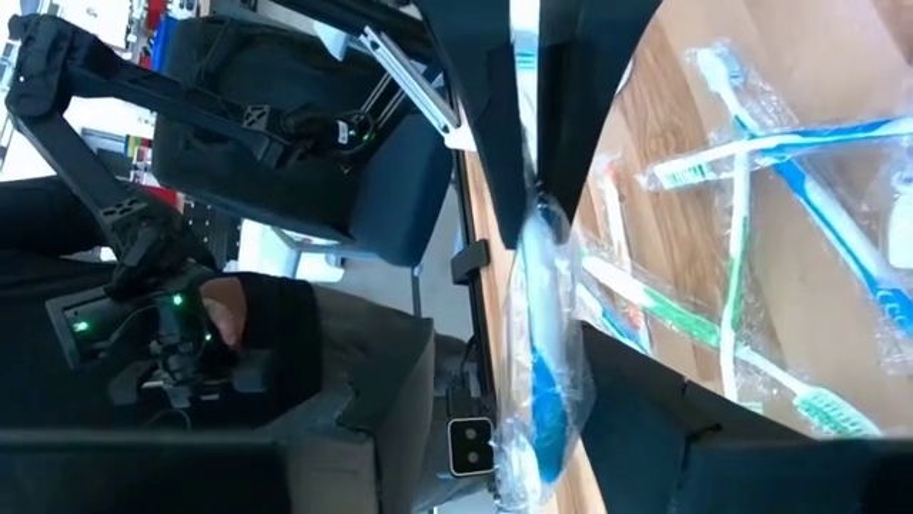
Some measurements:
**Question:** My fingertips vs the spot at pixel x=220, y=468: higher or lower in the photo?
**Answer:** In the photo, the fingertips appear higher than the spot at pixel x=220, y=468.

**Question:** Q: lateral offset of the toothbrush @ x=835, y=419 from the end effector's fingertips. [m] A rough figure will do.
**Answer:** Approximately 0.16 m right.

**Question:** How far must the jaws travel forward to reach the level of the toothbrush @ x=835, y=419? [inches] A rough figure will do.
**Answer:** Approximately 3 in.

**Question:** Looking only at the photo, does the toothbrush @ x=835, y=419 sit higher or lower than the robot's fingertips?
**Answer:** In the photo, the toothbrush @ x=835, y=419 appears lower than the robot's fingertips.

